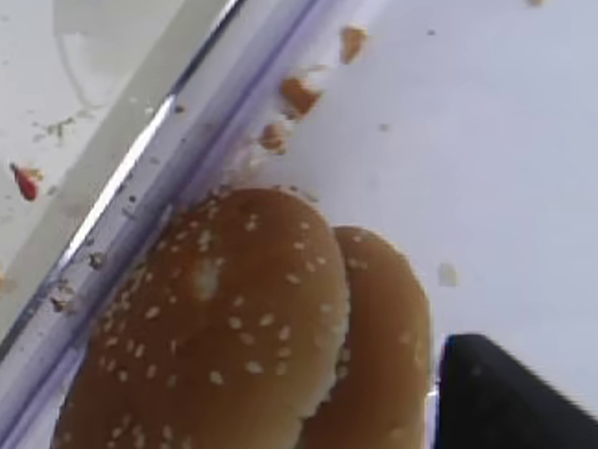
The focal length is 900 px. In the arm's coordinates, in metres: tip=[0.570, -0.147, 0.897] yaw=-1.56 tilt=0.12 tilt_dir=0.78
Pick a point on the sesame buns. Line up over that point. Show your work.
Sesame buns: pixel (240, 388)
Spot straight below the gripper: (207, 201)
Gap right in the image: about 0.009 m
Gap up in the image: about -0.020 m
Image right, in the arm's axes = (cos(yaw), sin(yaw)) = (cos(-1.56), sin(-1.56)) = (0.011, -1.000)
Image up, in the arm's axes = (-sin(yaw), cos(yaw)) = (1.000, 0.011)
Move = gap right * image right + gap up * image up = 0.009 * (0.011, -1.000) + (-0.020) * (1.000, 0.011) = (-0.020, -0.009) m
New position = tip + move = (0.570, -0.147) + (-0.020, -0.009) = (0.550, -0.156) m
Length of the move = sqrt((-0.020)^2 + (-0.009)^2) = 0.022 m
Lined up already (within 0.02 m)? 0.022 >= 0.02, so no
